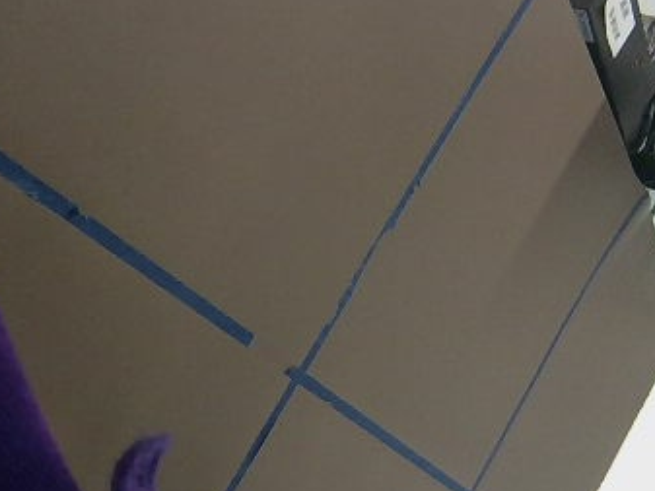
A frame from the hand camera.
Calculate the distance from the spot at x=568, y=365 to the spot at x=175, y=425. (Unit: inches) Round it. 25
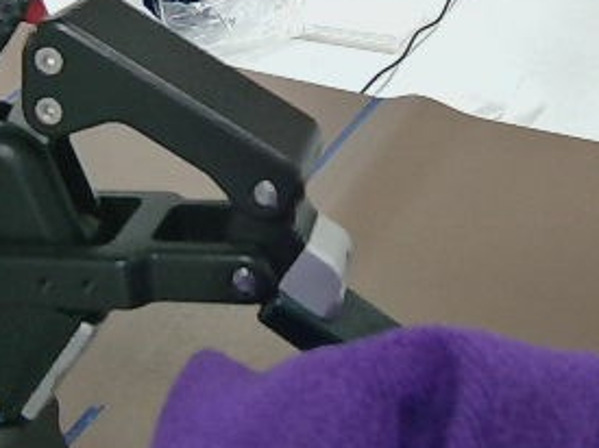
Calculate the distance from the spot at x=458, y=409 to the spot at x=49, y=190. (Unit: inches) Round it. 4
